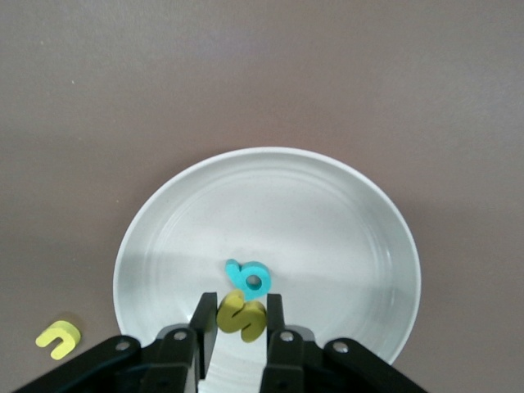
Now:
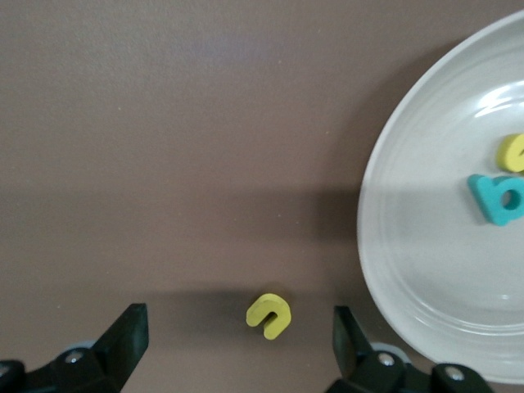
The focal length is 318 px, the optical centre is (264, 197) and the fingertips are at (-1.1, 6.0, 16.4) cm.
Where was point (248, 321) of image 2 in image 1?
[38, 342]
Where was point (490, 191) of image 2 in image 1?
[236, 274]
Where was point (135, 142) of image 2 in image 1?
out of view
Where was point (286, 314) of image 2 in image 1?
[72, 340]
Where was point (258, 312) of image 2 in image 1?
[46, 336]
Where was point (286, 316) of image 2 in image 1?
[71, 341]
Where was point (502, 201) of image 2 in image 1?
[247, 283]
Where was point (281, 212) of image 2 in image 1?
[74, 258]
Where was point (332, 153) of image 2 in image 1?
[120, 218]
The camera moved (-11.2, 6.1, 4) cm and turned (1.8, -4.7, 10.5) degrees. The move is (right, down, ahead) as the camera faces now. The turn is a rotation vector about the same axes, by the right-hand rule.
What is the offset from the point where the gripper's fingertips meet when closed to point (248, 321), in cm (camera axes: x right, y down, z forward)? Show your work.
In image 1: (38, 342)
Lens distortion: small
Corrected for the turn = (38, 342) rotated by (-1.8, 4.7, -10.5) degrees = (101, 382)
Parallax in x = 101 − 248 = -147 px
Pixels from centre = 101 − 264 = -163 px
Depth = (focal length × move right − pixels from centre × move ahead) ÷ parallax = (318 × (-11.2) − (-163) × 4) ÷ (-147) = (-3561.6 − (-652)) ÷ (-147) = -2909.6 ÷ (-147) = 19.8 cm
Right of the camera = (x − centre x) × depth ÷ focal length = (248 − 264) × 19.8 ÷ 318 = -1.0 cm
Down from the camera = (y − centre y) × depth ÷ focal length = (321 − 197) × 19.8 ÷ 318 = 7.7 cm
Offset = (right, down, depth) − fingertips = (-1.0, 7.7, 19.8) − (-1.1, 6.0, 16.4) = (0.1, 1.7, 3.4) cm
Between the fingers? no
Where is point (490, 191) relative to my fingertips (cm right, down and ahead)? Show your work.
In image 1: (236, 274)
Lens distortion: small
Corrected for the turn = (236, 274) rotated by (-1.8, 4.7, -10.5) degrees = (277, 286)
Parallax in x = 277 − 490 = -213 px
Pixels from centre = 277 − 264 = 13 px
Depth = (focal length × move right − pixels from centre × move ahead) ÷ parallax = (318 × (-11.2) − 13 × 4) ÷ (-213) = (-3561.6 − 52) ÷ (-213) = -3613.6 ÷ (-213) = 17.0 cm
Right of the camera ≈ 12.3 cm
Down from the camera ≈ -0.3 cm
Offset = (right, down, depth) − fingertips = (12.3, -0.3, 17.0) − (-1.1, 6.0, 16.4) = (13.4, -6.3, 0.6) cm
Between the fingers? no
